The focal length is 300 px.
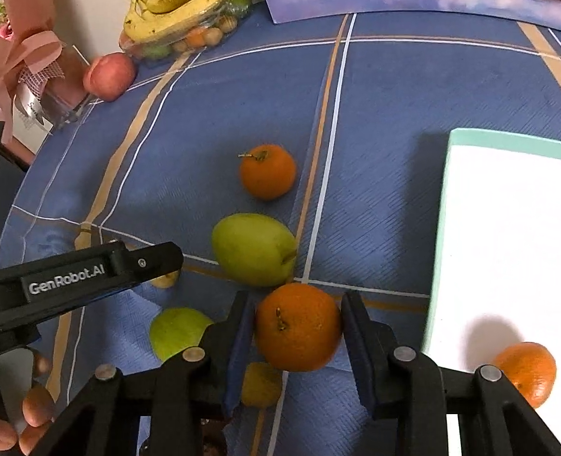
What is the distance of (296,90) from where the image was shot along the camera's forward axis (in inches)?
8.98

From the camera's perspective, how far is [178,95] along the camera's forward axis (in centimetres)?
29.5

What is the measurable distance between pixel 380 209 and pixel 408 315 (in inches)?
2.50

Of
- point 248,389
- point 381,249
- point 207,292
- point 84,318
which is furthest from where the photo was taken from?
point 84,318

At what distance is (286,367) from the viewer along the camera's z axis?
0.11 m

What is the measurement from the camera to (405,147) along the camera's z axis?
174 millimetres

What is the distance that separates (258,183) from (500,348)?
16.8 cm

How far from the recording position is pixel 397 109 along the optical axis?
0.19 m

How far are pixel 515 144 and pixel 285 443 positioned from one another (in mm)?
213

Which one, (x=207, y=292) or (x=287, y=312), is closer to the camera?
(x=287, y=312)

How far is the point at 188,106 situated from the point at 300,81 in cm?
12.1

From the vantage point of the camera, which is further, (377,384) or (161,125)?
(161,125)

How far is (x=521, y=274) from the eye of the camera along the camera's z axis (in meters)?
0.12

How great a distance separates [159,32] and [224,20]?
0.292ft

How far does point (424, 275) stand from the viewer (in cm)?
14.3

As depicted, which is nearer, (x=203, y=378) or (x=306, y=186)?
(x=203, y=378)

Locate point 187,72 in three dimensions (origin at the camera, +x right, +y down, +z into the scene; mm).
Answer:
(-117, -190, 314)

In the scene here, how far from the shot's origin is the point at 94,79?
346 mm

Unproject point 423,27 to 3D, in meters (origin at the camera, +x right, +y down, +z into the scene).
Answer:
(0.138, -0.198, 0.216)

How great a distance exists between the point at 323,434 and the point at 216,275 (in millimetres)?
118

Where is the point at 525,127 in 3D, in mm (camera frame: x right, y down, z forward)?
(168, -69, 142)

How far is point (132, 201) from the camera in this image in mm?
248

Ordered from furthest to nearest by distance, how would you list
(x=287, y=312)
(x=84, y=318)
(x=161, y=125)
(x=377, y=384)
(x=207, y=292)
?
(x=161, y=125), (x=84, y=318), (x=207, y=292), (x=287, y=312), (x=377, y=384)
